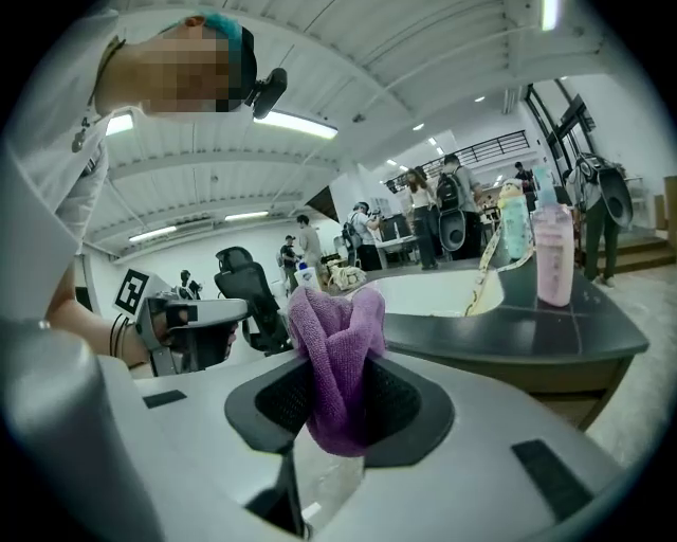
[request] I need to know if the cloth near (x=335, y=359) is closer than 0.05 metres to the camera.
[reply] No
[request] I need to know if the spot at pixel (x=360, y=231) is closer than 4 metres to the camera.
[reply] Yes
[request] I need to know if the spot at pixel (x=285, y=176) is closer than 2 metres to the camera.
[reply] No
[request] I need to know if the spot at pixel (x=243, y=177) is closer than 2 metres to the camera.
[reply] No
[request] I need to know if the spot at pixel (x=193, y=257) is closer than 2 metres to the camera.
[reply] No
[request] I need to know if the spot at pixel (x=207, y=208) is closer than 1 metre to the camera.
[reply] No
